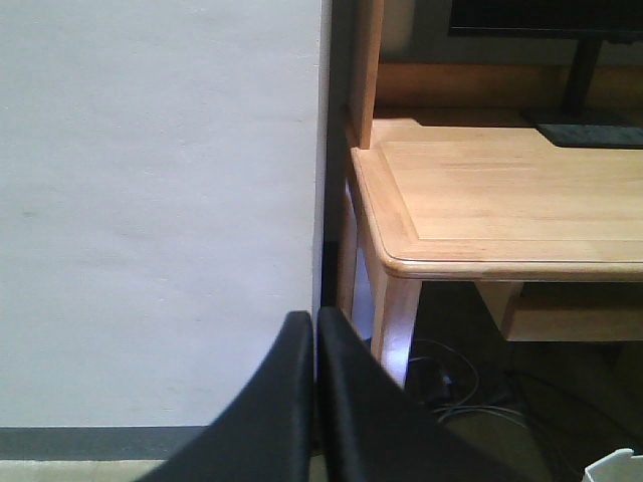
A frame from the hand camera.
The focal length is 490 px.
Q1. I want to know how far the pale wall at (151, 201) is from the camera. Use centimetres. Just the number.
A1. 77.4

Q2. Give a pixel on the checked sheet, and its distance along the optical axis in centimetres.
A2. Not in view

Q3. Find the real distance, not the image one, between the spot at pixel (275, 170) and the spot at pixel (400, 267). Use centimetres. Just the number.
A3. 31.8

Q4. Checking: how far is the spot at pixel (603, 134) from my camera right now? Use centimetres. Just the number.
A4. 80.7

